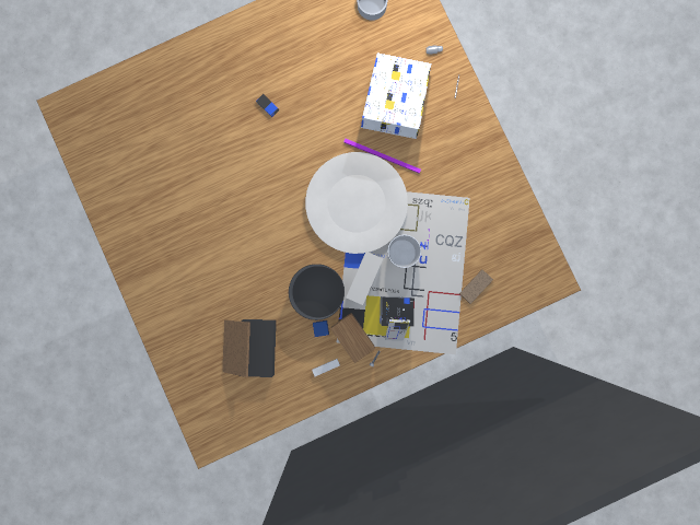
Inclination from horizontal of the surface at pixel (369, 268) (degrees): 0
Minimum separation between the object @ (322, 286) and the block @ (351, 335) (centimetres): 2
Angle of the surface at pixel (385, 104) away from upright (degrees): 73
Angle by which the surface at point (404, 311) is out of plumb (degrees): 90
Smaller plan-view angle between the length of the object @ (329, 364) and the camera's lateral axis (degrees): 24
